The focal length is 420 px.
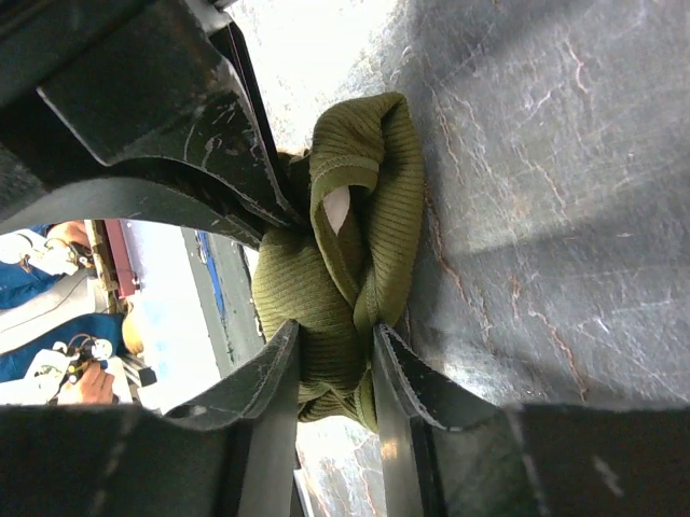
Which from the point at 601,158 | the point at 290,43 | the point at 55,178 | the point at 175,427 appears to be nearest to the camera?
the point at 175,427

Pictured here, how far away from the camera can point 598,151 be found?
0.091 metres

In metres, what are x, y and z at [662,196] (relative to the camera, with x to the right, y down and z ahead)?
(0.064, -0.013, 0.083)

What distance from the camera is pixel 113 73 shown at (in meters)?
0.056

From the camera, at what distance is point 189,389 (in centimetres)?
52.3

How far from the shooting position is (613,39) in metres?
0.084

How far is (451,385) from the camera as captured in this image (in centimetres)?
8.2

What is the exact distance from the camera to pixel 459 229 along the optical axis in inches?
5.00

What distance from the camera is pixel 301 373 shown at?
139 millimetres

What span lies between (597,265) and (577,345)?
2.2cm

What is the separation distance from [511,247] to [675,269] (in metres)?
0.037

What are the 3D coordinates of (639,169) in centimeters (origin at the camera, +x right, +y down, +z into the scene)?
(6.1, -1.8, 8.5)

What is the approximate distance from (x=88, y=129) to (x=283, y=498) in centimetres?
8.7

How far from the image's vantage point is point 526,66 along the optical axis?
0.099 meters

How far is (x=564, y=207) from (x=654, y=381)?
0.044 metres

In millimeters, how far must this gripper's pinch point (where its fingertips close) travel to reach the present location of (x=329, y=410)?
40

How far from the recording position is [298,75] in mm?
176

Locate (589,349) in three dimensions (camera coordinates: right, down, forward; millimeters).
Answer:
(61, 22, 103)

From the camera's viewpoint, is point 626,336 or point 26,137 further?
point 626,336

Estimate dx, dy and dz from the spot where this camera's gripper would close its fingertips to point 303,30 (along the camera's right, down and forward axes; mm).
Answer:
(-14, -111, 17)

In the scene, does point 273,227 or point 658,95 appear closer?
point 658,95

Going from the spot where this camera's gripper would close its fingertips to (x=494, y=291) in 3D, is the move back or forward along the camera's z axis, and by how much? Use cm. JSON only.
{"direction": "back", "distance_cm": 2.7}

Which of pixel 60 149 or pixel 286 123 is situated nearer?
pixel 60 149

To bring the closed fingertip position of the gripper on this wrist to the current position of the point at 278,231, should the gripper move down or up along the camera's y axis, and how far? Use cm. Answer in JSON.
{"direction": "up", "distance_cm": 3.1}

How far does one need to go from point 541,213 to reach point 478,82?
0.038 meters

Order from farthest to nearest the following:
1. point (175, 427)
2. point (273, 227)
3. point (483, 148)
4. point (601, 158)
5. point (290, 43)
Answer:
point (290, 43) → point (273, 227) → point (483, 148) → point (601, 158) → point (175, 427)

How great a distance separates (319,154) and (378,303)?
49mm
